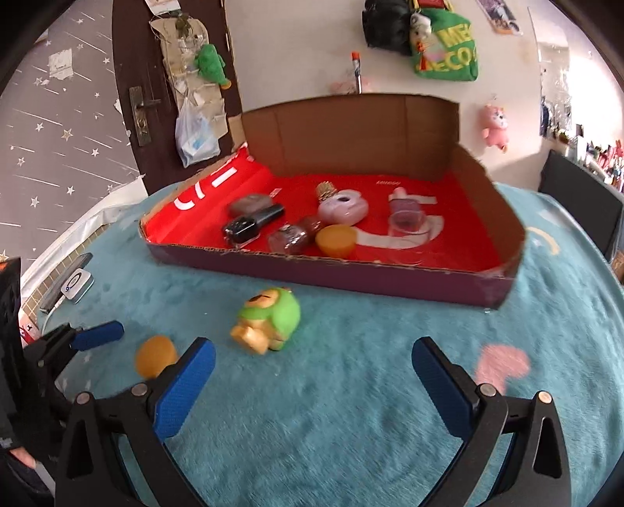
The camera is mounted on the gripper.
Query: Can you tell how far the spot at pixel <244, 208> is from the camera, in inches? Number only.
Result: 11.2
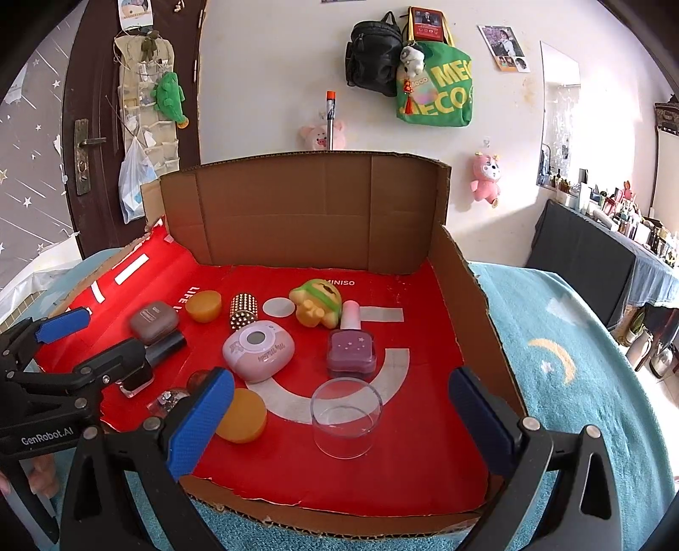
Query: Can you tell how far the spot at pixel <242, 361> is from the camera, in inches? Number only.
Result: 6.4
